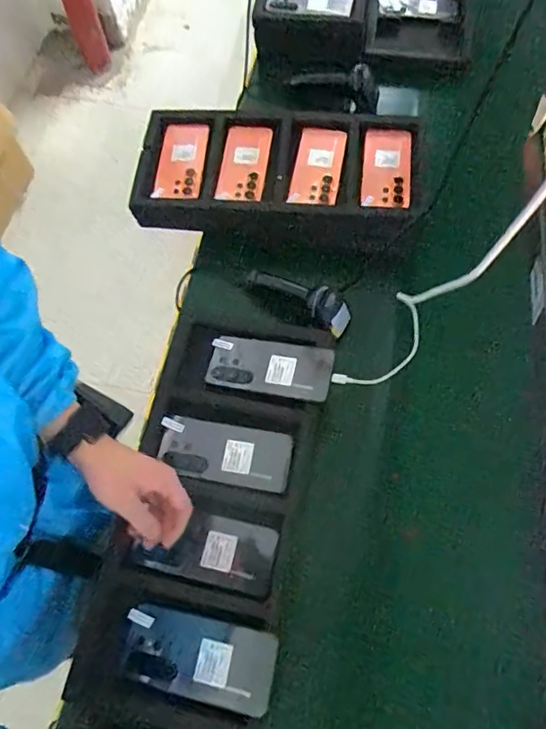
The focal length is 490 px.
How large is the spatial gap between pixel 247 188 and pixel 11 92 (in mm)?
1610

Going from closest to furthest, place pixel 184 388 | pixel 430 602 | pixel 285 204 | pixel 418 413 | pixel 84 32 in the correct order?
pixel 430 602 → pixel 418 413 → pixel 184 388 → pixel 285 204 → pixel 84 32

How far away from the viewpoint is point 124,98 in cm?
188.5

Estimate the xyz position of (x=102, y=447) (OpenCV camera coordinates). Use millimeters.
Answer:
(-168, 82, 485)

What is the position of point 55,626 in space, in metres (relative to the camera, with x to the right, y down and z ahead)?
(-0.243, 0.292, 0.549)

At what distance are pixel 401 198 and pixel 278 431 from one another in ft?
1.44

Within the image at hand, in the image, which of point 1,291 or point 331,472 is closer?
point 1,291

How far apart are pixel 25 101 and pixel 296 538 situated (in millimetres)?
2048

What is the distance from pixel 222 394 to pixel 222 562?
21.1cm

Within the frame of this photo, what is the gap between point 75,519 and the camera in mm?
594

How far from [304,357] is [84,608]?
1.314 ft

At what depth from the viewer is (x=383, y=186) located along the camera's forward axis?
80.1 centimetres

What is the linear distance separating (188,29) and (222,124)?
5.598 feet

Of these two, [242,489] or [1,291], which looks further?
[242,489]

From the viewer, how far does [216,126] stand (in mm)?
849

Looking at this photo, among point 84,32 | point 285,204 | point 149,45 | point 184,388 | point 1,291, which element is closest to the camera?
point 1,291

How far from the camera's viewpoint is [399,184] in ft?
2.65

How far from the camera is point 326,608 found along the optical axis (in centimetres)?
55.6

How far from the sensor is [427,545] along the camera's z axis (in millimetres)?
552

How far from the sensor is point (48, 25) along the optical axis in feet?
5.90

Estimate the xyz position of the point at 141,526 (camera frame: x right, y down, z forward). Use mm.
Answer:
(-134, 165, 503)

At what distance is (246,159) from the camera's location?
0.83 metres

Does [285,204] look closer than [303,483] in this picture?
No
